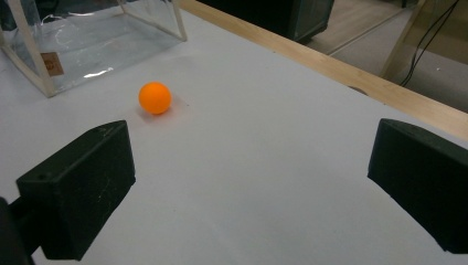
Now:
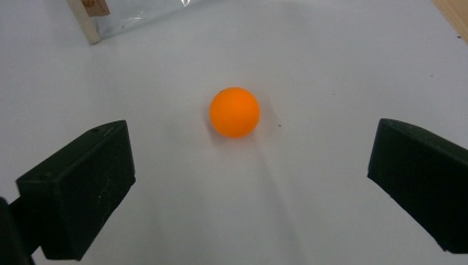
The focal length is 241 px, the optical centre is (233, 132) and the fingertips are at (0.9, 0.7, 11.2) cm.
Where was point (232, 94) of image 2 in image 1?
[150, 85]
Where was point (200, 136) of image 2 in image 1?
[136, 121]
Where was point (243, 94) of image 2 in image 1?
[157, 84]
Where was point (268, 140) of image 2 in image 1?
[183, 113]
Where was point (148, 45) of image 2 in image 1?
[92, 89]
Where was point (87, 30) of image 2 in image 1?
[47, 86]
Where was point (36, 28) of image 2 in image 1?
[3, 98]
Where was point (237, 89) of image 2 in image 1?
[153, 82]
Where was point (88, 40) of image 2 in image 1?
[47, 95]
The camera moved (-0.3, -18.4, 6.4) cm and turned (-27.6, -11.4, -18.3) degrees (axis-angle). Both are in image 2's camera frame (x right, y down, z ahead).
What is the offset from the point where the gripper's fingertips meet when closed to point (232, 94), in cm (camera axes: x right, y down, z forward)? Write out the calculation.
Match in image 1: (150, 85)
Lens distortion: small
Without the rotation = (150, 85) rotated by (27.6, 11.4, 18.3) degrees = (230, -77)
Disparity in y = -77 − 94 = -171 px
Pixels from centre = -77 − 132 = -209 px
Depth = (focal length × move down − pixels from centre × move ahead) / disparity = (241 × (-18.4) − (-209) × 6.4) / (-171) = (-4434.4 − (-1337.6)) / (-171) = -3096.8 / (-171) = 18.1 cm
Right of the camera = (x − centre x) × depth / focal length = (232 − 233) × 18.1 / 241 = -0.1 cm
Down from the camera = (y − centre y) × depth / focal length = (94 − 132) × 18.1 / 241 = -2.9 cm
From the fingertips = (right, down, depth) − fingertips = (-0.1, -2.9, 18.1) − (0.9, 0.7, 11.2) = (-1.0, -3.6, 6.9) cm
Is that point where the fingertips would close? no
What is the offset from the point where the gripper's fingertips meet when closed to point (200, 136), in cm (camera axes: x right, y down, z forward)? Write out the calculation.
Match in image 1: (136, 121)
Lens distortion: small
Without the rotation = (136, 121) rotated by (27.6, 11.4, 18.3) degrees = (205, -30)
Disparity in y = -30 − 136 = -166 px
Pixels from centre = -30 − 132 = -162 px
Depth = (focal length × move down − pixels from centre × move ahead) / disparity = (241 × (-18.4) − (-162) × 6.4) / (-166) = (-4434.4 − (-1036.8)) / (-166) = -3397.6 / (-166) = 20.5 cm
Right of the camera = (x − centre x) × depth / focal length = (200 − 233) × 20.5 / 241 = -2.8 cm
Down from the camera = (y − centre y) × depth / focal length = (136 − 132) × 20.5 / 241 = 0.3 cm
From the fingertips = (right, down, depth) − fingertips = (-2.8, 0.3, 20.5) − (0.9, 0.7, 11.2) = (-3.7, -0.4, 9.3) cm
Is that point where the fingertips would close? no
